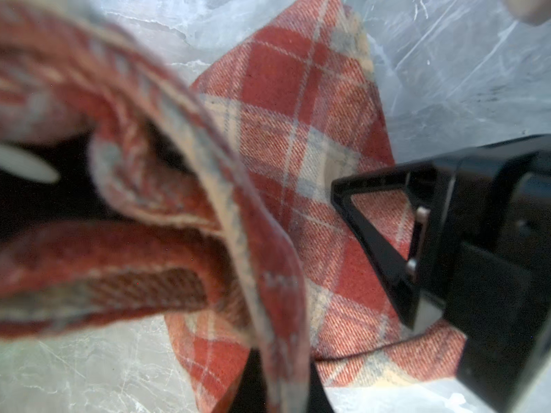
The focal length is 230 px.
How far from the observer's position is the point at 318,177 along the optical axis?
0.153m

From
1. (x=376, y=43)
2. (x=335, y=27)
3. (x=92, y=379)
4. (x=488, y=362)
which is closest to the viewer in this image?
(x=488, y=362)

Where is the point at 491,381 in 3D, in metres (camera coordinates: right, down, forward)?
(0.060, 0.045, 0.064)

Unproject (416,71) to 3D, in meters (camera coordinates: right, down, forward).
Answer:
(0.098, -0.088, 0.157)

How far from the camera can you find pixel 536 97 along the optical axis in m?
0.138

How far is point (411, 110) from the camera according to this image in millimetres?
160

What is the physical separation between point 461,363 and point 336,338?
0.093 meters

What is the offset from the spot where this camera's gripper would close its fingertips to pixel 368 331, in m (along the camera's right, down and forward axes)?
(0.059, 0.026, 0.055)

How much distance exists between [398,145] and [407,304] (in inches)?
4.44

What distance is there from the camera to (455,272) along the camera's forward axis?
67mm

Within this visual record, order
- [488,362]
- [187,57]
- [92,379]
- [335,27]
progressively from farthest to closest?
[92,379] > [187,57] > [335,27] > [488,362]

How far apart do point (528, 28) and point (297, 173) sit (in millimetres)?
162

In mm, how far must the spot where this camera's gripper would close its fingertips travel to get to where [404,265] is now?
64

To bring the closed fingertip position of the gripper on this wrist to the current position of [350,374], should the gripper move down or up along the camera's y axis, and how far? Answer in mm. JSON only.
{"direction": "down", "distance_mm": 54}

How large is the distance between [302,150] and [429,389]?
0.188 meters

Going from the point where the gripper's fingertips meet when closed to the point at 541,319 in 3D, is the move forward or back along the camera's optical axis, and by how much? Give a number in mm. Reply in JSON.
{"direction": "back", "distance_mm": 44}

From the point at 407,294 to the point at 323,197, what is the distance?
7.7cm

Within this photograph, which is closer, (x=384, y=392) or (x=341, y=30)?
(x=341, y=30)

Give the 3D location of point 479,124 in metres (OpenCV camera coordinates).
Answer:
(0.134, -0.051, 0.148)

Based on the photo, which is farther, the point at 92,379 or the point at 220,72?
the point at 92,379

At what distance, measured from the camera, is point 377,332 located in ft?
0.487

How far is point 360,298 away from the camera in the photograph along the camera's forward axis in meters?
0.153

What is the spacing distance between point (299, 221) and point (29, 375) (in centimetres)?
46.7

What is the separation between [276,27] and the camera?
0.149 meters

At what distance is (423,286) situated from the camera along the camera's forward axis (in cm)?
8.0

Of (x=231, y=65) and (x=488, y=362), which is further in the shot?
(x=231, y=65)

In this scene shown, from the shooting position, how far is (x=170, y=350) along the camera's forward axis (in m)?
0.250
